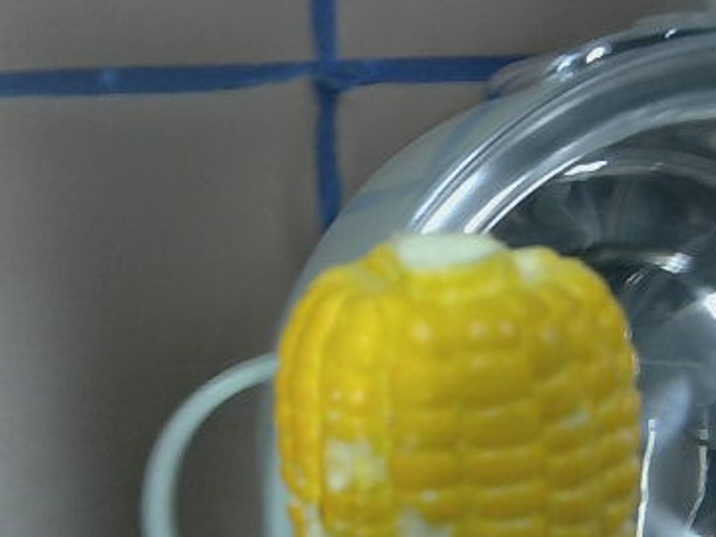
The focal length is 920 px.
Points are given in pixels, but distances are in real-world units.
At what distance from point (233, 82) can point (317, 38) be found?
35mm

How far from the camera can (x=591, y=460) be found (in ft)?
0.386

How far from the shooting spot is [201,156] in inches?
13.49

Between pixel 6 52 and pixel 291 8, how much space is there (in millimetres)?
102

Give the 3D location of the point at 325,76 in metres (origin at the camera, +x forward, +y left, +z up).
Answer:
(0.349, 0.012, 0.072)

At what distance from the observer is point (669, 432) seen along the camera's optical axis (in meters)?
0.349

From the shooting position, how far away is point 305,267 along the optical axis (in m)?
0.341

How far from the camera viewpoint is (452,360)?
11.2 centimetres

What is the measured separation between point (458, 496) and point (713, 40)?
166 mm

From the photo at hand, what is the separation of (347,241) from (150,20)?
11.6 cm

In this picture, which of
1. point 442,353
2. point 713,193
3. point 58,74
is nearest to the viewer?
point 442,353

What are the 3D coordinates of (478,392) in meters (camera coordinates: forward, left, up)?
(0.112, -0.015, -0.015)

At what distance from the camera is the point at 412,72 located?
0.354 meters

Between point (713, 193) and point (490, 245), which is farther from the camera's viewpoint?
point (713, 193)

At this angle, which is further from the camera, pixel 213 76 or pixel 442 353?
pixel 213 76

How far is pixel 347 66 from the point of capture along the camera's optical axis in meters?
0.350

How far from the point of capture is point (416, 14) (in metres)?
0.354

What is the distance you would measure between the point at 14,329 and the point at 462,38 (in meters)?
0.198

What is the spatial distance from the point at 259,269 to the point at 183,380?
5.0cm

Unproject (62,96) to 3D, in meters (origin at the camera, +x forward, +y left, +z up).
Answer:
(0.335, 0.105, 0.061)

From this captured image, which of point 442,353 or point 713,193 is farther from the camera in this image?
point 713,193

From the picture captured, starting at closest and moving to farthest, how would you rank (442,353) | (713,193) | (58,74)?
(442,353), (713,193), (58,74)

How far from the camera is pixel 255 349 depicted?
347 millimetres
